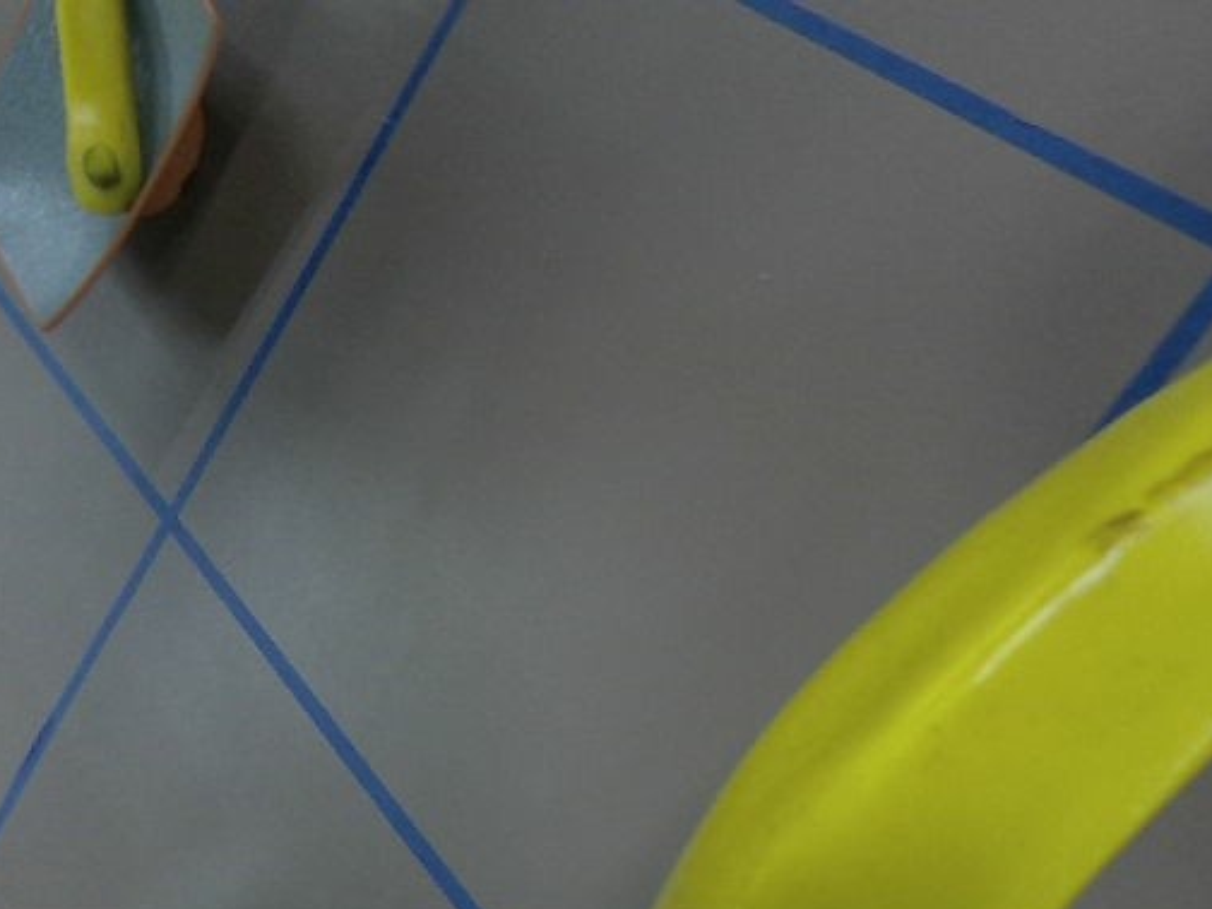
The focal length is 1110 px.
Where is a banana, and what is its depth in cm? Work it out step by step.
Position in the image: (994, 734)
Endpoints: (888, 607), (1136, 834)
Span in the image = √((1136 - 888)² + (834 - 607)²) = 336 px
Physical span ≈ 3.2 cm
Depth = focal length × physical span / span in the image = 1110 × 3.2 / 336 = 10.6 cm
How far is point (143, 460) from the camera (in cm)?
67.2
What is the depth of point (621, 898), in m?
0.461
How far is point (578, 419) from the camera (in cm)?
50.1
